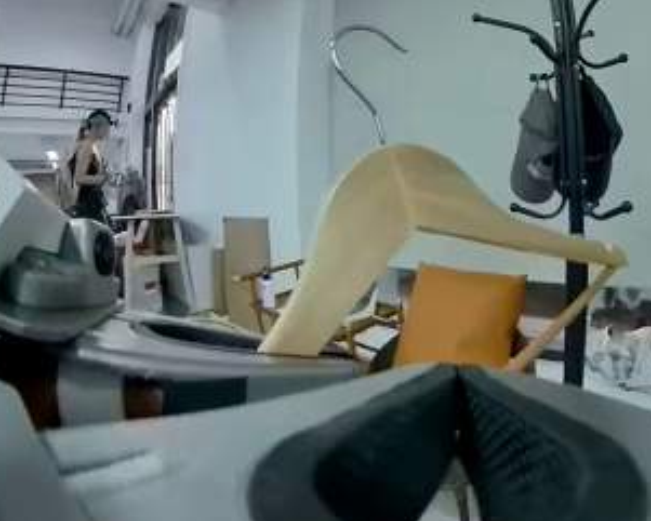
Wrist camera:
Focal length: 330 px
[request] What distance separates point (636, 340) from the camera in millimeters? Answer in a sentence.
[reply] It's about 739 mm away.
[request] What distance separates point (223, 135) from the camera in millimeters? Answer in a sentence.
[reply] It's about 2387 mm away.
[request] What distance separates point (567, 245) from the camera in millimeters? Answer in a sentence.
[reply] It's about 174 mm away.
